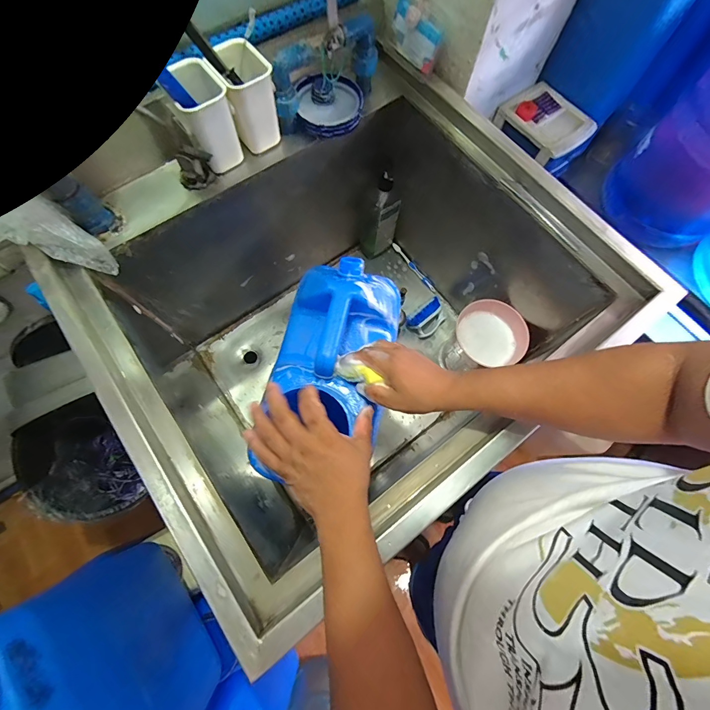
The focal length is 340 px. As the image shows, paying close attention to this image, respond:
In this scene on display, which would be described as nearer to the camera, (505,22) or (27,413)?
(505,22)

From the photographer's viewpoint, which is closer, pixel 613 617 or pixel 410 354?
pixel 613 617

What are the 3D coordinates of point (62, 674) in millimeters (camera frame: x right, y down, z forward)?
(-356, 389, 411)

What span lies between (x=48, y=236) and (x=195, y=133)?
0.242m

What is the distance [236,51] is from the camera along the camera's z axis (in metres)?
0.478

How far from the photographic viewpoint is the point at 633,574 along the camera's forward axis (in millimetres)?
192

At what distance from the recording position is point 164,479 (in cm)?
38.2

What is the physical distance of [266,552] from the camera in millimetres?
426

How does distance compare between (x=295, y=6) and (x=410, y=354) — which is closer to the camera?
(x=410, y=354)

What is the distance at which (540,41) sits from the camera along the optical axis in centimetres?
60.8

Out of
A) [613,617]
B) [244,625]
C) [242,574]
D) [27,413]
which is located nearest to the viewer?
[613,617]

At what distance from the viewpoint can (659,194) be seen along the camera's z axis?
0.690 metres

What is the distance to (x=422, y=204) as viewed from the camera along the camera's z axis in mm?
731

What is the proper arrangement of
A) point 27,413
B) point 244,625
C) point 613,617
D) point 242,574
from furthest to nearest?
point 27,413 > point 242,574 > point 244,625 > point 613,617

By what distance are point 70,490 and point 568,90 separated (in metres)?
1.403

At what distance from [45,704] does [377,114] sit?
3.180 ft

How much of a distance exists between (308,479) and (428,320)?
590 mm

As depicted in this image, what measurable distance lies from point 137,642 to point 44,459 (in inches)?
17.87

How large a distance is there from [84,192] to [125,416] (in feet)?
1.050

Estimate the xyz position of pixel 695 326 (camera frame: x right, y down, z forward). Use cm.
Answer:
(70.5, -5.8, 69.7)

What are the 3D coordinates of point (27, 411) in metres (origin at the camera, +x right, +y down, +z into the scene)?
(-0.666, 0.115, 0.685)

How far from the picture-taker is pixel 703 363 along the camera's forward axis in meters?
0.272

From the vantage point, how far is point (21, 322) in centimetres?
71.7
